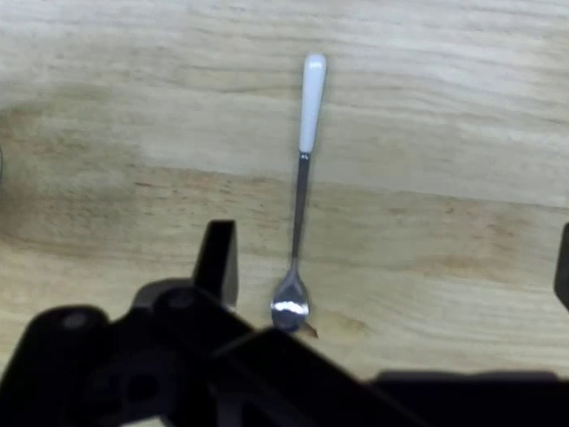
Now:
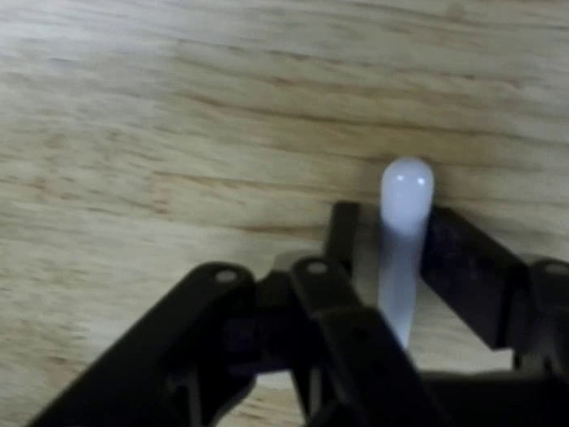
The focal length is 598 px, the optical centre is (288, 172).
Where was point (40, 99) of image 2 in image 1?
[128, 33]
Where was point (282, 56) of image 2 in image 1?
[234, 9]
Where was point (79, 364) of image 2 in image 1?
[141, 167]
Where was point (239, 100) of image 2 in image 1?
[216, 30]
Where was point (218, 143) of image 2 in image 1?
[207, 50]
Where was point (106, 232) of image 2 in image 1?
[156, 95]
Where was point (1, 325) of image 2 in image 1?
[104, 147]
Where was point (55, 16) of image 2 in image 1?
out of view
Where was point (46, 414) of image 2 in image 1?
on the gripper
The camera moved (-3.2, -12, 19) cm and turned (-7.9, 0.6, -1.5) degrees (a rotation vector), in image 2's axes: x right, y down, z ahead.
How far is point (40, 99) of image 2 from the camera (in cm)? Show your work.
Same point in image 1: (128, 33)
Lens distortion: small
Corrected for the turn = (128, 33) rotated by (7.9, -0.6, 1.5) degrees = (119, -62)
Parallax in y = -62 - 99 = -161 px
Pixels from centre = -62 - 172 = -234 px
Depth = (focal length * move down - pixels from centre * move ahead) / parallax = (598 * (-12) - (-234) * 19) / (-161) = (-7176 - (-4446)) / (-161) = -2730 / (-161) = 17.0 cm
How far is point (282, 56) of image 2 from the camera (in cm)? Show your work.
Same point in image 1: (234, 9)
Lens distortion: small
Corrected for the turn = (234, 9) rotated by (7.9, -0.6, 1.5) degrees = (230, -85)
Parallax in y = -85 - 56 = -141 px
Pixels from centre = -85 - 172 = -257 px
Depth = (focal length * move down - pixels from centre * move ahead) / parallax = (598 * (-12) - (-257) * 19) / (-141) = (-7176 - (-4883)) / (-141) = -2293 / (-141) = 16.3 cm
